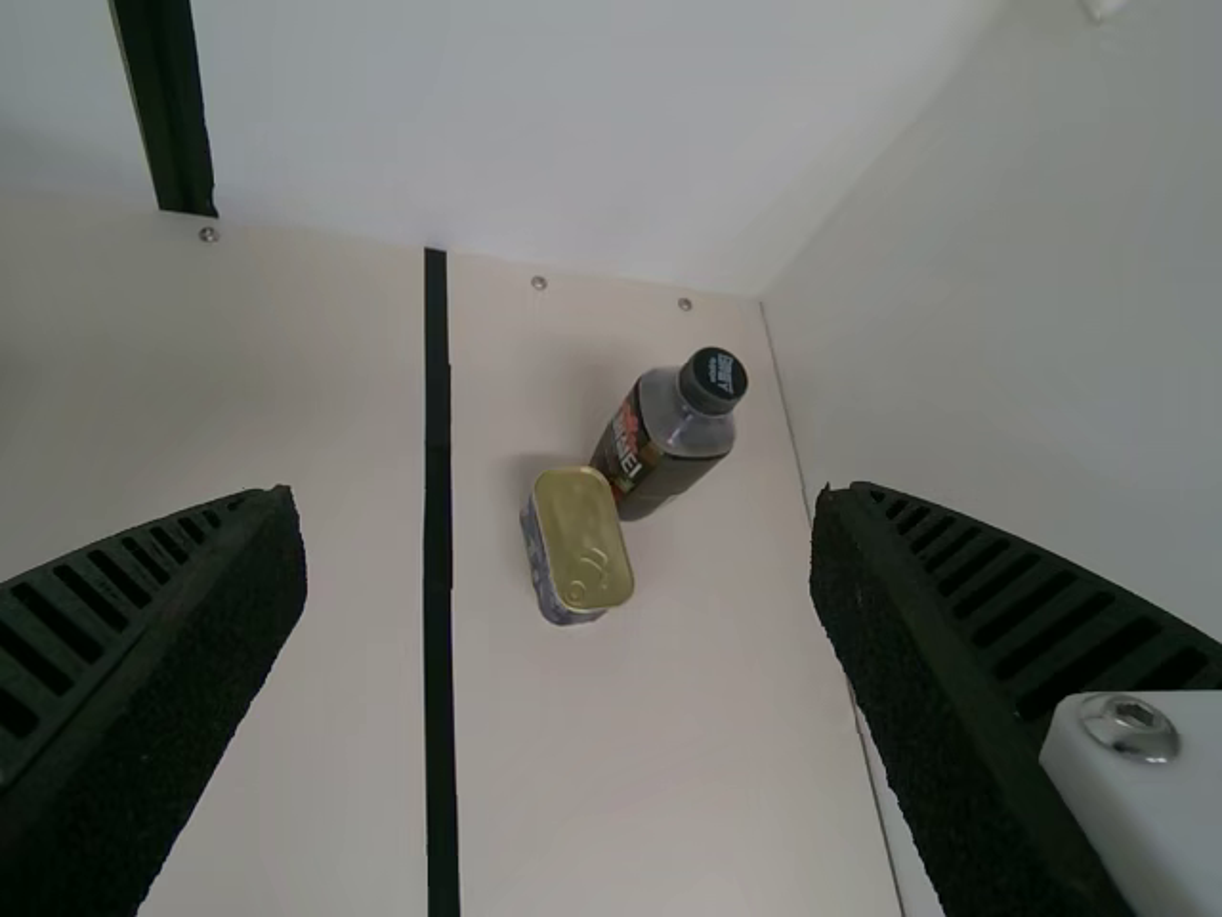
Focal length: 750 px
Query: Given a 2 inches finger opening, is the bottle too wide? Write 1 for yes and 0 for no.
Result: 1
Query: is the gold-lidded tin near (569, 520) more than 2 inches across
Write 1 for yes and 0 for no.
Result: 1
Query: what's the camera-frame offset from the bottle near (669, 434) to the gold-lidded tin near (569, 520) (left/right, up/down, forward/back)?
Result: left by 2.5 inches, down by 2.2 inches and forward by 1.4 inches
